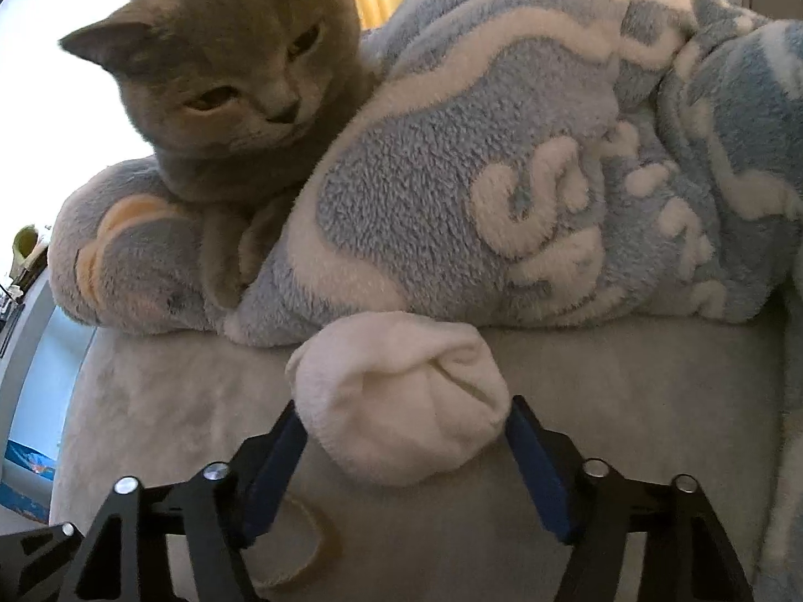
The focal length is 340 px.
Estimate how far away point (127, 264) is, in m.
0.132
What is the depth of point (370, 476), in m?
0.092
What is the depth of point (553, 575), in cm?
8.1
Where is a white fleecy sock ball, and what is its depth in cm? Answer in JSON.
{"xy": [401, 397], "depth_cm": 8.9}
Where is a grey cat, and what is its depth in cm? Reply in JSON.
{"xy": [235, 64], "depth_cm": 7.8}
